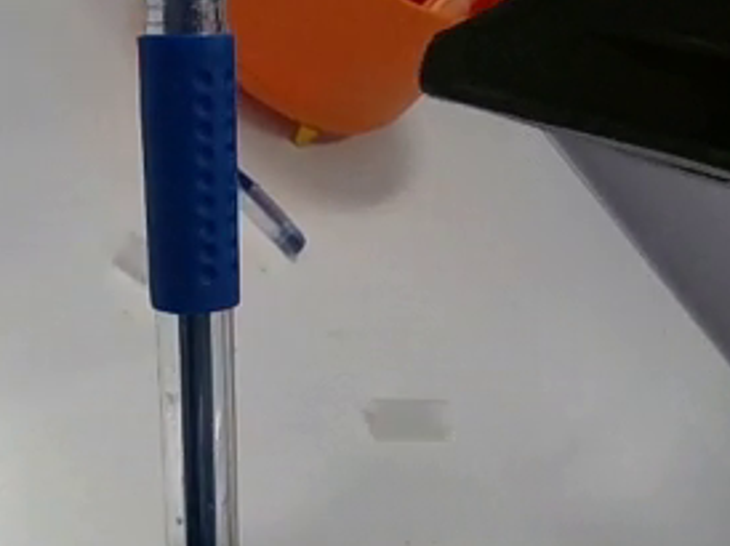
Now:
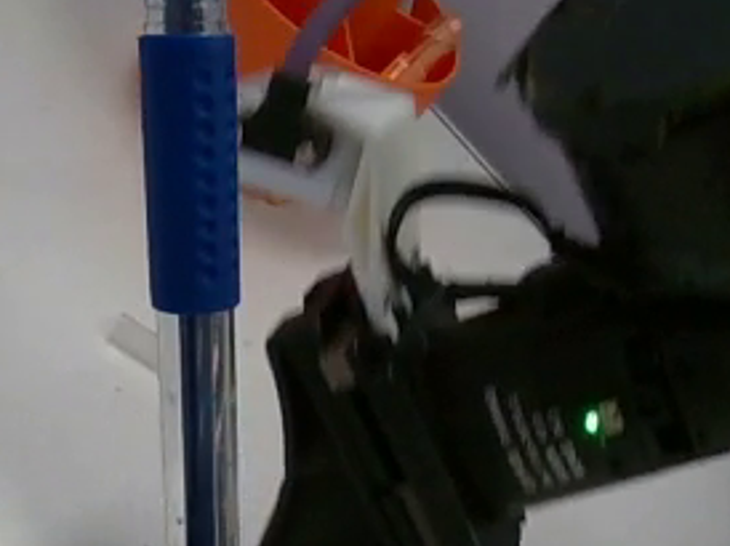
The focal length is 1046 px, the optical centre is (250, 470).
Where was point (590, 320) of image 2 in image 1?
moved
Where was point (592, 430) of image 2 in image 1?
moved
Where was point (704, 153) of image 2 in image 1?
moved
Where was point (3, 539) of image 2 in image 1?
[0, 475]
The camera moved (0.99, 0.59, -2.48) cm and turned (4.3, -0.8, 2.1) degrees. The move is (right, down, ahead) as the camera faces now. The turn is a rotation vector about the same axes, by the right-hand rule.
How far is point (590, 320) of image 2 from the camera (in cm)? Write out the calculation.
Same point in image 1: it moved, so can't triangulate
Depth by eye ≈ 24.7 cm
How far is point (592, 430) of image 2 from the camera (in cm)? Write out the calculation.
Same point in image 1: it moved, so can't triangulate
Depth by eye ≈ 25.4 cm
